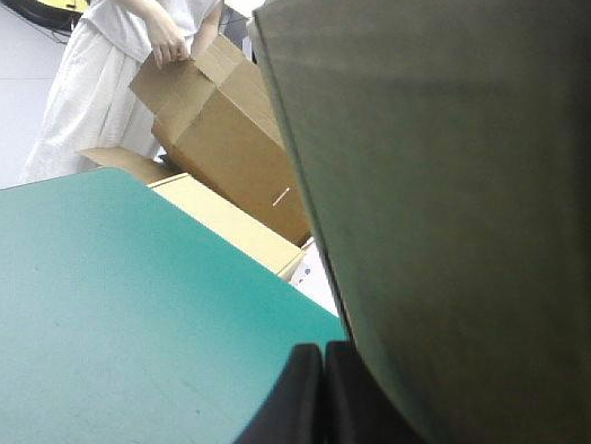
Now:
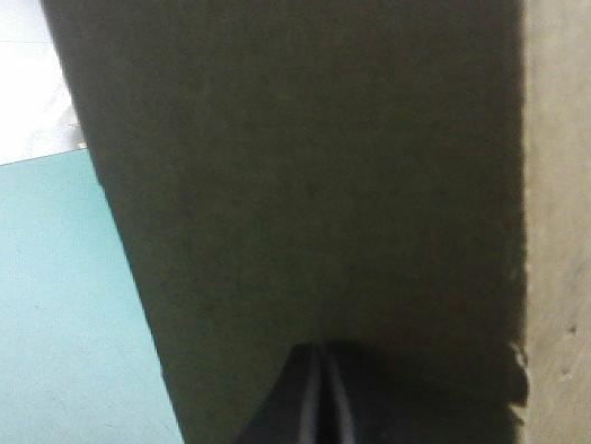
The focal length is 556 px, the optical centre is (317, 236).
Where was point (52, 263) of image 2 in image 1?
[67, 280]
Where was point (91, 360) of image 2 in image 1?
[113, 375]
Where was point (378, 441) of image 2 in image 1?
on the gripper
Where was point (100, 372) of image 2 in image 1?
[122, 387]
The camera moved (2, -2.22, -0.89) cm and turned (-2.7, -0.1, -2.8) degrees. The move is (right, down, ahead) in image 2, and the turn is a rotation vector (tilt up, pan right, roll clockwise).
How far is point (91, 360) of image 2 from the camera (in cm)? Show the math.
In image 1: (113, 375)
Lens distortion: small
With the camera's turn undone = (113, 375) rotated by (2.7, 0.1, 2.8) degrees = (110, 337)
Parallax in y = 337 − 360 = -23 px
Pixels from centre = 337 − 236 = 101 px
Depth = (focal length × move down − pixels from centre × move ahead) / parallax = (556 × (-2.22) − 101 × (-0.89)) / (-23) = (-1234.32 − (-89.89)) / (-23) = -1144.43 / (-23) = 49.8 cm
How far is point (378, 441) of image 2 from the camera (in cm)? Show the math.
In image 1: it moves with the camera, so can't triangulate
Depth ≈ 7.8 cm
